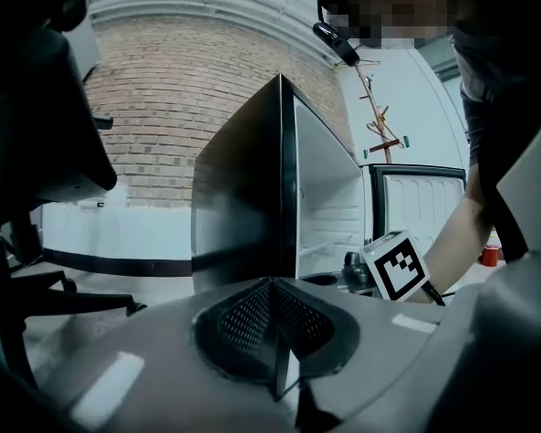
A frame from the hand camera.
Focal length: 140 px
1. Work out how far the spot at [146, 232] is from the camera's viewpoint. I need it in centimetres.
54.8 centimetres
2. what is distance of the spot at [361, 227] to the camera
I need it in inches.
15.2 inches
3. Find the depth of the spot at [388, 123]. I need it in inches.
38.7 inches
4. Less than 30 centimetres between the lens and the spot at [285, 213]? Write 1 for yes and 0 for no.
1
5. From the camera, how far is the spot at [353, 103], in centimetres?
127.5 centimetres
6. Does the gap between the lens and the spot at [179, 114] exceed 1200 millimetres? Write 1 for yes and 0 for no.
0
